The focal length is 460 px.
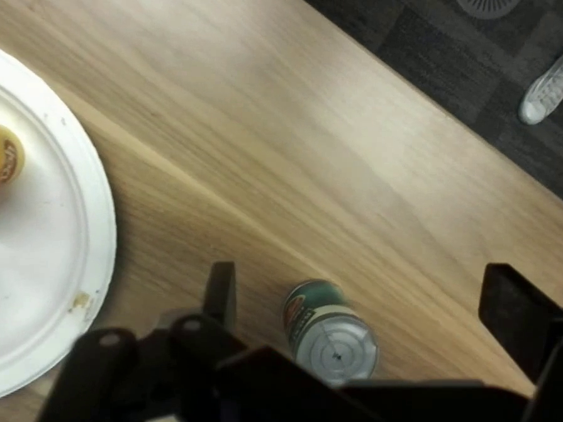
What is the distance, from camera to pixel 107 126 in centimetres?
27.4

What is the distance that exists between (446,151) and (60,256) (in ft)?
0.825

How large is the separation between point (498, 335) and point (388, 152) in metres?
0.166

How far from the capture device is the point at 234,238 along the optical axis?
293mm

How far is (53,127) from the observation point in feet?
0.819

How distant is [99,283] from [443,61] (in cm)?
136.6

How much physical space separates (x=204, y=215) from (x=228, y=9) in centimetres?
12.4

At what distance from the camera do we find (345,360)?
243 millimetres

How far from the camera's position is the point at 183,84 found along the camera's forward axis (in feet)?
0.906

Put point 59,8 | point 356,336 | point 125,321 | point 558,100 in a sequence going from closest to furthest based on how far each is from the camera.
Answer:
point 356,336, point 59,8, point 125,321, point 558,100

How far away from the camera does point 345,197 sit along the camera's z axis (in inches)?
11.73

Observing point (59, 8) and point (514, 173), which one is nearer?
point (59, 8)

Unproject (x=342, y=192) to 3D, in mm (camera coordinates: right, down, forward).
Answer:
(39, -12, 297)

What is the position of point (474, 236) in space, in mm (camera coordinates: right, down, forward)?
(129, 17, 312)

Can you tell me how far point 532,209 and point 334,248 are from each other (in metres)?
0.137

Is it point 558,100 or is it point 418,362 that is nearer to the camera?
point 418,362

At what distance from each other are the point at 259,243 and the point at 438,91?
1278 mm

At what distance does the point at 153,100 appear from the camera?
275 millimetres

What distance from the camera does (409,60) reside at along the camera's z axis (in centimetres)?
138.7

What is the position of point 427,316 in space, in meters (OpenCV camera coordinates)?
(0.099, 0.072, 0.316)

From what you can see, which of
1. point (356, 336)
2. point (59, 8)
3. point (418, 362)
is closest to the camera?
point (356, 336)

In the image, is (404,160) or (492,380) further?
(492,380)

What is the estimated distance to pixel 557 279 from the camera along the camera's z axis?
32.3cm
